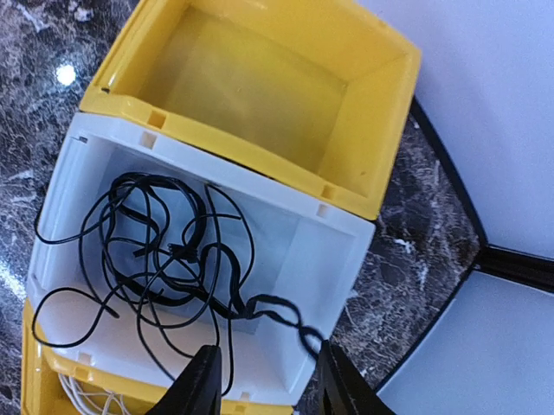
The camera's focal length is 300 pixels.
Are my finger tips less than 8 cm off from the yellow bin at (35,363)? Reply YES or NO.
NO
